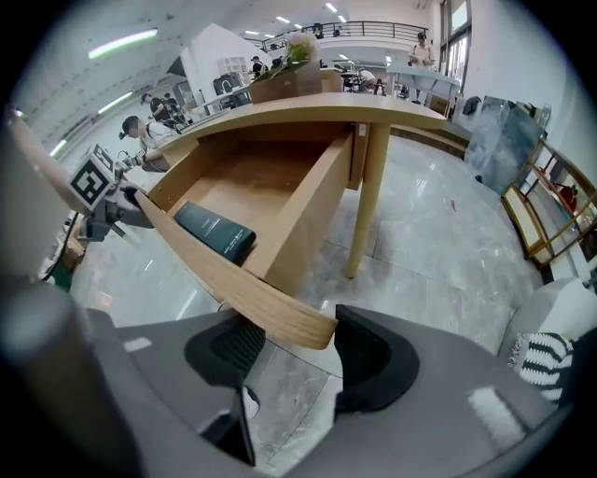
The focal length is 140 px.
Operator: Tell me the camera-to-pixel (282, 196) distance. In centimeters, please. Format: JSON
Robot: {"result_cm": 20}
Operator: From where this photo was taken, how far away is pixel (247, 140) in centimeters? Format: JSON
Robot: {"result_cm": 33}
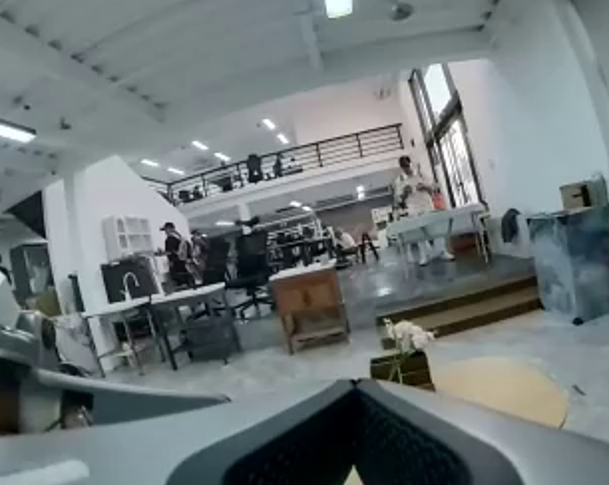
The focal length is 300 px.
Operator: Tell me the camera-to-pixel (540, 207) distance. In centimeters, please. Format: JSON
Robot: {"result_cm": 237}
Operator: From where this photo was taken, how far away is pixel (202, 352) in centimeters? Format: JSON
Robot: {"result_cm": 323}
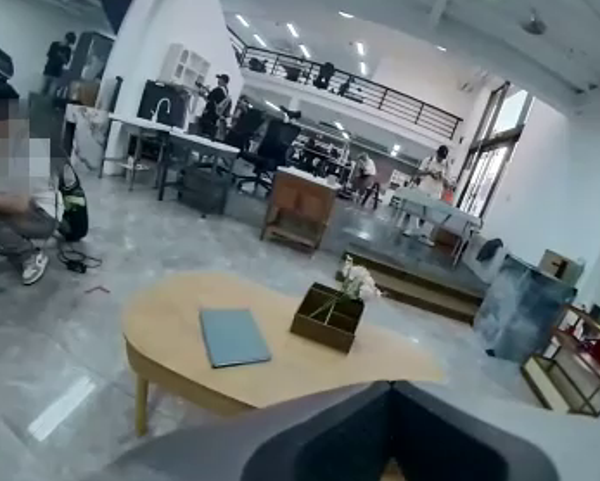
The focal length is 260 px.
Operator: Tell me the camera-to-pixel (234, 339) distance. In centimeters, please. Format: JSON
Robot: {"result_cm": 68}
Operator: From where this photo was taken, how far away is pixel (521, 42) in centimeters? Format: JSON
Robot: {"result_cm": 155}
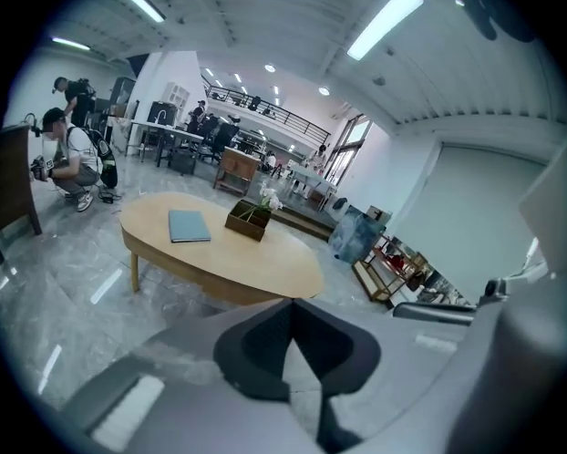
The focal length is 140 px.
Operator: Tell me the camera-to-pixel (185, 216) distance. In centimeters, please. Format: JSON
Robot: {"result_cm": 54}
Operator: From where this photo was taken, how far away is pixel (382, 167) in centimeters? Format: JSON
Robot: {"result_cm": 226}
